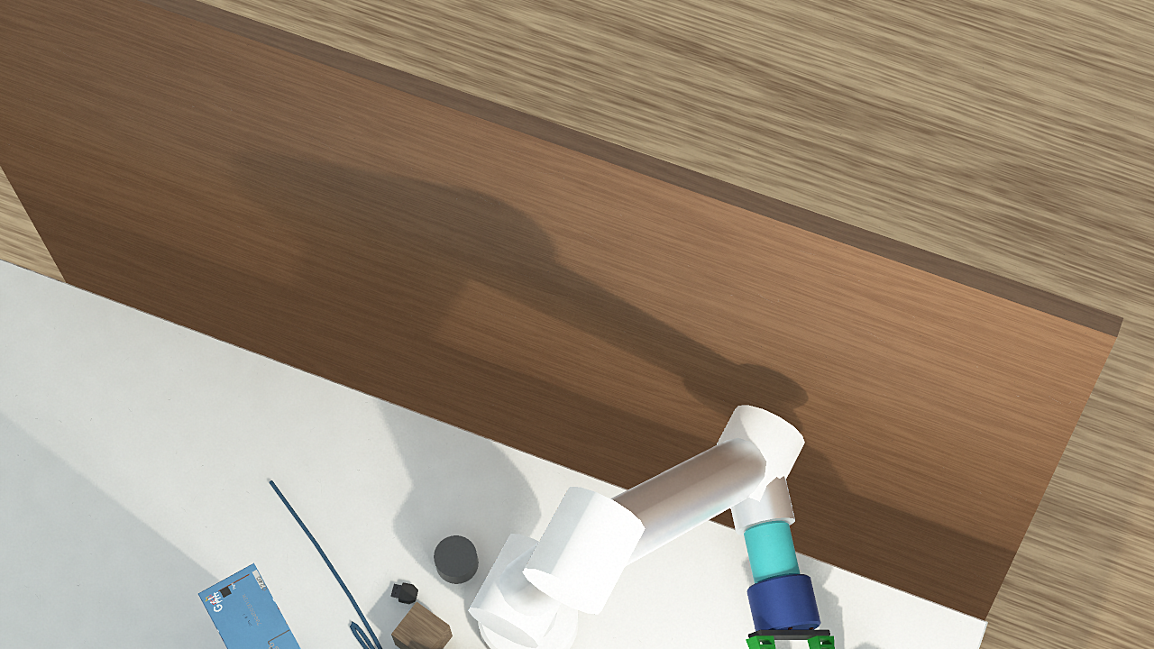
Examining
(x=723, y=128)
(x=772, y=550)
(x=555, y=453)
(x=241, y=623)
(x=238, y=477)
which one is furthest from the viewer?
(x=723, y=128)

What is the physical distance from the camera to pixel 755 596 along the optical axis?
243.2cm

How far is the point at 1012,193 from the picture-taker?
11.519 feet

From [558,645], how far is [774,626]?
24.2cm

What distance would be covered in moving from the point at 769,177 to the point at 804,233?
1.335 meters

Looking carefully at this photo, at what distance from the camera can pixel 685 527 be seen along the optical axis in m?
2.318

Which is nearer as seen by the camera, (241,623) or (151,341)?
(241,623)

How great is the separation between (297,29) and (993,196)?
106.8cm

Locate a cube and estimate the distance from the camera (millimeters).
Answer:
[421,630], 2516 millimeters

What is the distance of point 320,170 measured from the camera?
8.273ft

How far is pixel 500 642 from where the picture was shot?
99.11 inches

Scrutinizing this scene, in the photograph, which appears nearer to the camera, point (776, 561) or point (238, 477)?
point (776, 561)

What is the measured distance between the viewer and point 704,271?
7.782 feet

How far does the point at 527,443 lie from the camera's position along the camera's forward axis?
10.103ft

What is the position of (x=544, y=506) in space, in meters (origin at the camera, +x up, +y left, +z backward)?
(-0.196, 0.035, -2.610)

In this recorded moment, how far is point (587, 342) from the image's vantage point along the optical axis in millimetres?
2674

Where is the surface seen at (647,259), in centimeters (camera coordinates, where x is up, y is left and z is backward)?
(6.5, -7.0, -239.8)

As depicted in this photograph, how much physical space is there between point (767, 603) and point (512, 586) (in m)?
0.261
